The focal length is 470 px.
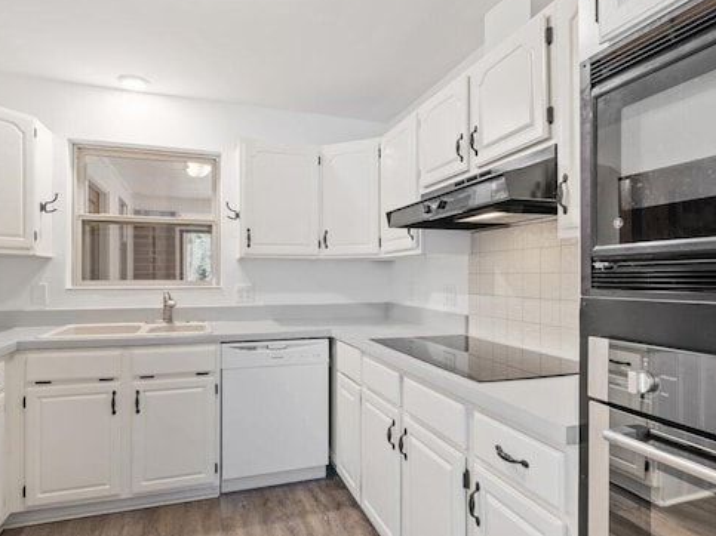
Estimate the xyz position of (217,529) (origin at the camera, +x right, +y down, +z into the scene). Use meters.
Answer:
(-0.68, 1.26, 2.25)

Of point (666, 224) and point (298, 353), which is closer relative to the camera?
point (666, 224)

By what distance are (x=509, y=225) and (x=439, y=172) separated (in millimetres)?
408

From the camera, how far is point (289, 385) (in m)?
2.66

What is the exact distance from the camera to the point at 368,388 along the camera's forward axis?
2204mm

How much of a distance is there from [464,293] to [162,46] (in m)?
2.06

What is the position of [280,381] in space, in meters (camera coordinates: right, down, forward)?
(-0.44, 0.64, 2.65)

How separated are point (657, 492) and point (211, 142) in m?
3.08

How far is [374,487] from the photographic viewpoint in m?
2.11

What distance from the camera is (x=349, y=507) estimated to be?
246 cm

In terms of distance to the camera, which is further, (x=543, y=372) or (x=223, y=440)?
(x=223, y=440)

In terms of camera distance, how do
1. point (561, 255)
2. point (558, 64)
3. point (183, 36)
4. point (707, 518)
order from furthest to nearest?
point (183, 36) → point (561, 255) → point (558, 64) → point (707, 518)

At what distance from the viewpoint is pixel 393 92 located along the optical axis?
3.04m

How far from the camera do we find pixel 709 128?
0.78m

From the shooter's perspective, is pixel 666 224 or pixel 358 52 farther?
pixel 358 52

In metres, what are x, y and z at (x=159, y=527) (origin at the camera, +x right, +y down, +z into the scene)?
(-0.97, 1.27, 2.27)

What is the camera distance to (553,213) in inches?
68.6

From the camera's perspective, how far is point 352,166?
299 cm

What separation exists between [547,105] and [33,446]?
269 cm

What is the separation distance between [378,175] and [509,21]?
3.84 ft

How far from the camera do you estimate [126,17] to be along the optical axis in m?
2.15

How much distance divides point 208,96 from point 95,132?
2.40ft

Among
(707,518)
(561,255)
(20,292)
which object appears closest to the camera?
(707,518)
